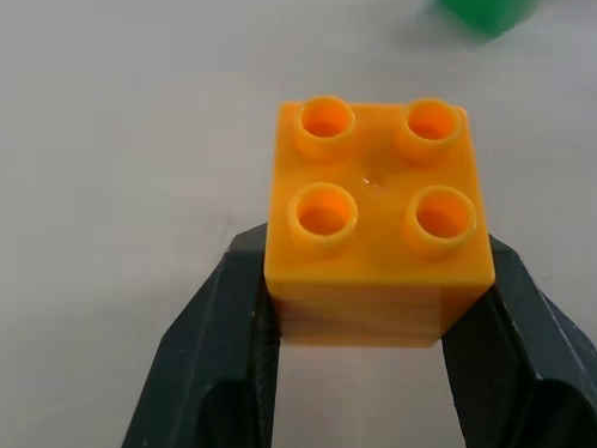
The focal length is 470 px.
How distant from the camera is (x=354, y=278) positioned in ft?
0.22

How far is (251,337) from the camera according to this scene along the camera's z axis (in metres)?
0.06

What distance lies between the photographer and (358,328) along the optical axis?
82 millimetres

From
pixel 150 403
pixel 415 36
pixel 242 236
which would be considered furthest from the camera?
pixel 415 36

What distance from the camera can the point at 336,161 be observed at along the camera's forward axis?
0.08m

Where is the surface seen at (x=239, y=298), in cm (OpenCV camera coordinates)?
(-0.8, 1.1, 6.9)

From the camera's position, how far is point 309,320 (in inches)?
3.18

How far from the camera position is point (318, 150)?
0.248ft

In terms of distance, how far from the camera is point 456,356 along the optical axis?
7.8 cm

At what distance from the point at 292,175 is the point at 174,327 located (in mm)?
29

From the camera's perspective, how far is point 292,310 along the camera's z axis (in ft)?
0.26

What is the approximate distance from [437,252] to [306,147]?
1.04 inches

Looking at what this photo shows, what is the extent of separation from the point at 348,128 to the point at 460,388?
0.05m

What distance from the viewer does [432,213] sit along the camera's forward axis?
2.83 inches

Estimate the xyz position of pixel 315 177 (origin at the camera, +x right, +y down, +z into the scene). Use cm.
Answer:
(0.3, -0.8, 7.6)

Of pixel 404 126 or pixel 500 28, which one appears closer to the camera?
pixel 404 126

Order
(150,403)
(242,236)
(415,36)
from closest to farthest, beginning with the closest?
1. (150,403)
2. (242,236)
3. (415,36)

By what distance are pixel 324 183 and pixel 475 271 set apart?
0.084 feet

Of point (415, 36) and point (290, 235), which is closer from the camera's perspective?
point (290, 235)

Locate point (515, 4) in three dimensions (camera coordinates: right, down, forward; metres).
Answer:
(0.086, -0.088, 0.179)

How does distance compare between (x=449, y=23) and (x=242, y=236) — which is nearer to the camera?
(x=242, y=236)
